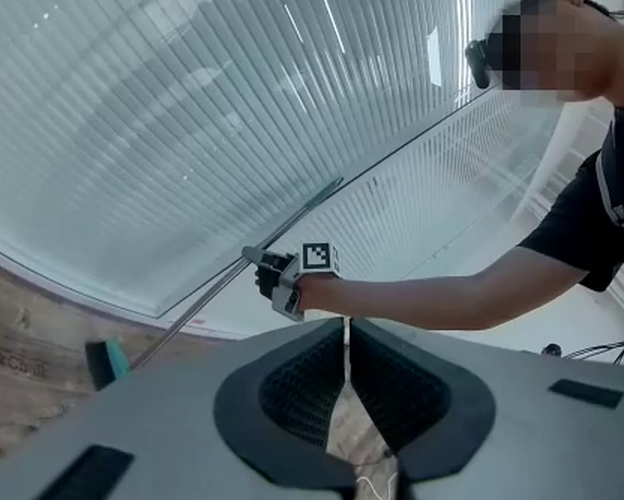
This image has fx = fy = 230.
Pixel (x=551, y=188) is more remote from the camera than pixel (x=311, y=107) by 1.33 m.
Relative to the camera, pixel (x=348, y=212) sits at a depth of 0.68 m.
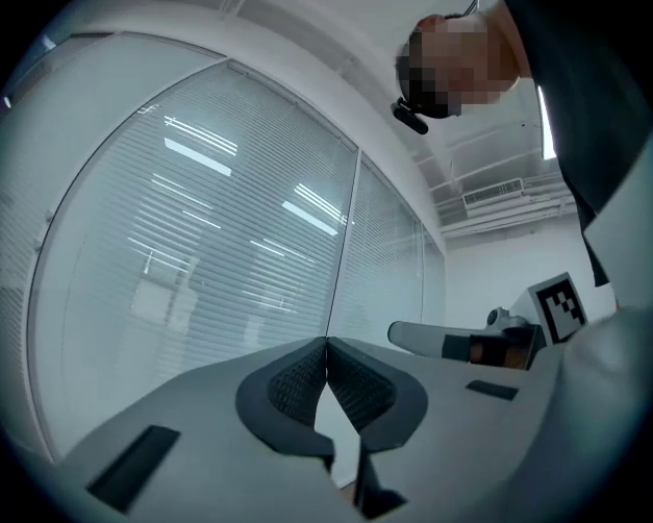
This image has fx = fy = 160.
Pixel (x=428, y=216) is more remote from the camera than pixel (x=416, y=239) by 0.44 m.
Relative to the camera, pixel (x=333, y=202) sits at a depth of 0.74 m.
